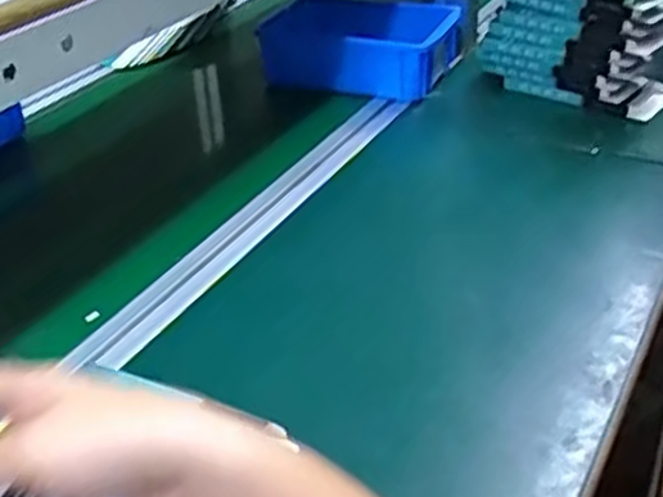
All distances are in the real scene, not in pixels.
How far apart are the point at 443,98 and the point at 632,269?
355mm

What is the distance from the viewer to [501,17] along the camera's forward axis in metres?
0.907

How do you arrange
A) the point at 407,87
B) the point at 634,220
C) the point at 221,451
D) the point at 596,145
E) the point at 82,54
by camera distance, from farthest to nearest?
the point at 82,54, the point at 407,87, the point at 596,145, the point at 634,220, the point at 221,451

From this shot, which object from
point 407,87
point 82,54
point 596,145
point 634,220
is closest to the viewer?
point 634,220

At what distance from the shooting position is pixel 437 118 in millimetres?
916

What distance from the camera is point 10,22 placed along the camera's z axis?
18.85 inches

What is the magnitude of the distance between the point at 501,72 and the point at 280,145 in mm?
244

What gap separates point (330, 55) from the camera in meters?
0.890

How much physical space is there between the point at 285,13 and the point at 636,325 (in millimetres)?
530

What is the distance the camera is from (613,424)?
20.43 inches

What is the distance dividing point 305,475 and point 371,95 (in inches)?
24.62

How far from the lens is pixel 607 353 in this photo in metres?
0.580

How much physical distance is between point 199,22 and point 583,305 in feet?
2.116

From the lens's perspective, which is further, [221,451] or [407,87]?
[407,87]

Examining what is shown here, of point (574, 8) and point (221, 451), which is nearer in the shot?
point (221, 451)

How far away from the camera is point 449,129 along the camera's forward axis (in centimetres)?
91.2

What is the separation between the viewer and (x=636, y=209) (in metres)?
0.729

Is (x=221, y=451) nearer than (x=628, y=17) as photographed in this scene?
Yes

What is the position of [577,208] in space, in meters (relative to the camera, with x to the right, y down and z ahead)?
(0.204, -0.033, 0.728)

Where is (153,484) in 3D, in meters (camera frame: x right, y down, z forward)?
(-0.070, 0.093, 0.343)

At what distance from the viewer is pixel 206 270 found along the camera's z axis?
2.320 ft

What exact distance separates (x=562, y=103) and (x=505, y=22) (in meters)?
0.100

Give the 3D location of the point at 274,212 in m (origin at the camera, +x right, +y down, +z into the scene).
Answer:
(-0.050, -0.032, 0.769)
